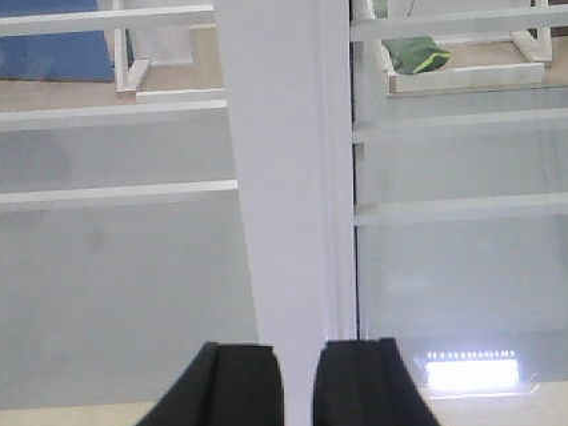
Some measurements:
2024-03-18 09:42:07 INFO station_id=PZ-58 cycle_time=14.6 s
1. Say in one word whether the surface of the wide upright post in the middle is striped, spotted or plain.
Plain
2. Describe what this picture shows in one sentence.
Two dark gripper fingers point up from the bottom edge toward a pale upright post, with grey panels and white horizontal rails on both sides and trays partly visible at the top.
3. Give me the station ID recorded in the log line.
The station ID is PZ-58.
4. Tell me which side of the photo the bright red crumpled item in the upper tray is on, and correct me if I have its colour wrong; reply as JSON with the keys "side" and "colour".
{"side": "right", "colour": "green"}
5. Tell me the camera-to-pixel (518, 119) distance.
435mm.
